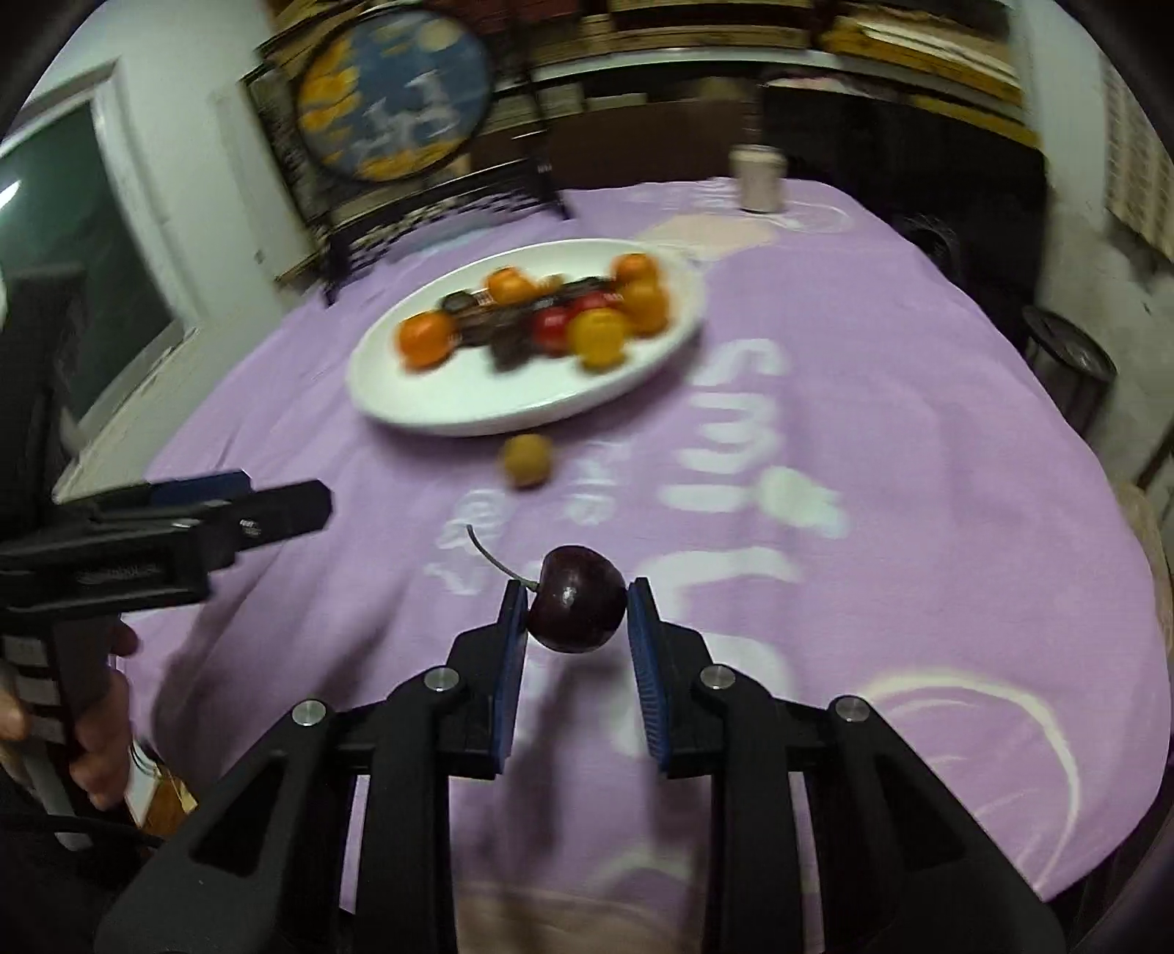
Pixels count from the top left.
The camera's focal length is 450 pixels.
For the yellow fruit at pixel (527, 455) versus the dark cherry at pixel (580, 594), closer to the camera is the dark cherry.
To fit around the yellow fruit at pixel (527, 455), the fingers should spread 0.024m.
